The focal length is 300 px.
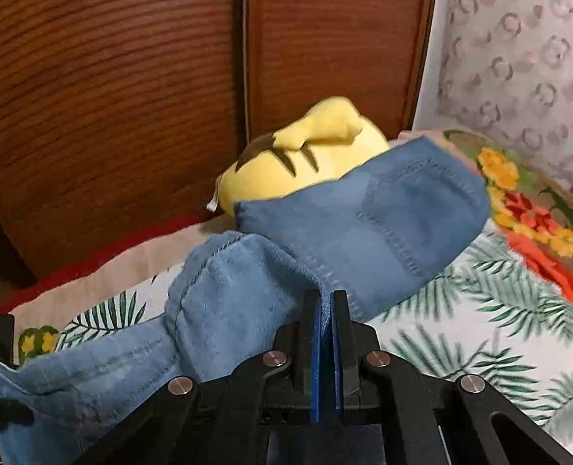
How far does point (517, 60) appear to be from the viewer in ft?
3.877

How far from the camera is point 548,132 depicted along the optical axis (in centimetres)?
122.7

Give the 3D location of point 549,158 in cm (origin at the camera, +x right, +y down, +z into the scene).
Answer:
(149.8, -42.2, 128.2)

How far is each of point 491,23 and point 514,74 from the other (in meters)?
0.335

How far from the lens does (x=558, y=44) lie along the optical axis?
94.5 cm

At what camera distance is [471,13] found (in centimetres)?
123.0

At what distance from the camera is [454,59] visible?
1.455m

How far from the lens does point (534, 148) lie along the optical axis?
132.8 cm

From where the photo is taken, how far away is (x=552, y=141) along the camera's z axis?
1228 mm

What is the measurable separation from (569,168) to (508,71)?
671 mm

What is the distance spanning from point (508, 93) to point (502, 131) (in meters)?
0.239

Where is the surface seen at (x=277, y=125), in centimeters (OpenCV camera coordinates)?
(-2.9, -30.8, 86.0)

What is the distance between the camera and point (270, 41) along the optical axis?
0.673 metres

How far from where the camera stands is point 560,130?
3.814ft

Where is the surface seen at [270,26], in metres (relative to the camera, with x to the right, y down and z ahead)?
(-0.054, -0.503, 0.646)
